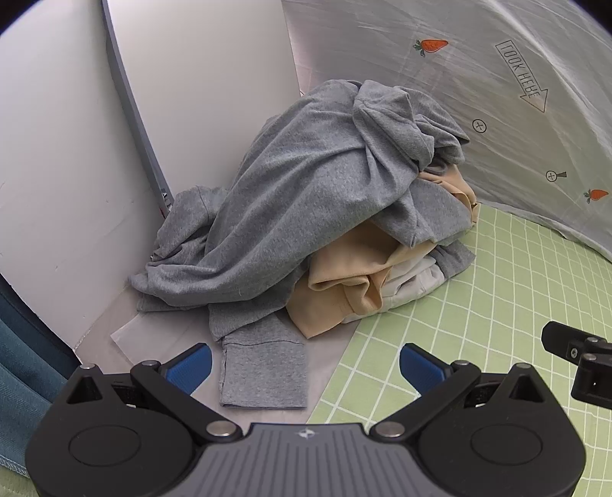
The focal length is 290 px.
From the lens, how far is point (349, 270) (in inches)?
11.40

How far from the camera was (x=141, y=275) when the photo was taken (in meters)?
0.40

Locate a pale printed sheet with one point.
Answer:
(497, 114)

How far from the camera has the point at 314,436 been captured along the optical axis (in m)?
0.06

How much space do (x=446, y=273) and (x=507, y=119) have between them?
356 millimetres

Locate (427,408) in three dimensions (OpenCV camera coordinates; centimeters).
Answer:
(3.3, 3.5, 6.6)

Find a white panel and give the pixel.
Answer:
(69, 152)

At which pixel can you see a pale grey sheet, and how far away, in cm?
[152, 337], 35.6 cm

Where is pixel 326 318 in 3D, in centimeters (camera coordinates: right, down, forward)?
(2.5, 4.8, 32.7)

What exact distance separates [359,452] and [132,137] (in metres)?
0.48

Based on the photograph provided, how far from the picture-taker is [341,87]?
0.981ft

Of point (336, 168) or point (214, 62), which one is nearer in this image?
point (336, 168)

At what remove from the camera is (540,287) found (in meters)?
0.36

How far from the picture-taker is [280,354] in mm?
325

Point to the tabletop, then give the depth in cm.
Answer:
[477, 328], 32.8 cm

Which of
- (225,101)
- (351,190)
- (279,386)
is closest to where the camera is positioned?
(351,190)

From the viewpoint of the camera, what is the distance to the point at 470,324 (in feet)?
1.09

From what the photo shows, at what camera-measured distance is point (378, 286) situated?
0.986 feet

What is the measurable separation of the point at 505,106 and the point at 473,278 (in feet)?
1.15

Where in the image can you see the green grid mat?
(497, 306)

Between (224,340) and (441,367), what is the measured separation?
288 mm

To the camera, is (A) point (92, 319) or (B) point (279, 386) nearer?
(B) point (279, 386)

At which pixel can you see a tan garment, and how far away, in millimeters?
(344, 283), 300 millimeters
